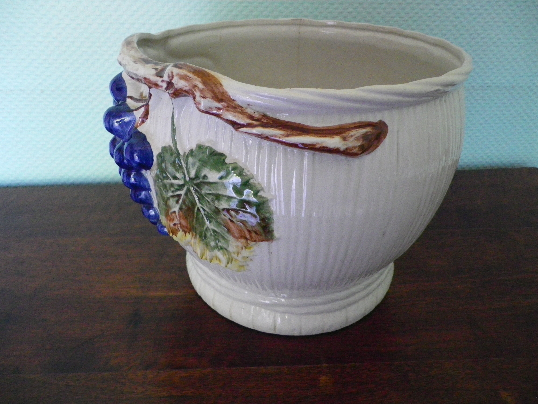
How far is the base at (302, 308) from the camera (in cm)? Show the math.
Edge pixels: (188, 274), (391, 282)
Physical size: about 20.9 cm
Apparent size = sqrt((391 - 188)^2 + (282 - 274)^2) = 203 px
Focal length: about 440 px
Depth = focal length * physical size / apparent size = 440 * 20.9 / 203 = 45.3 cm
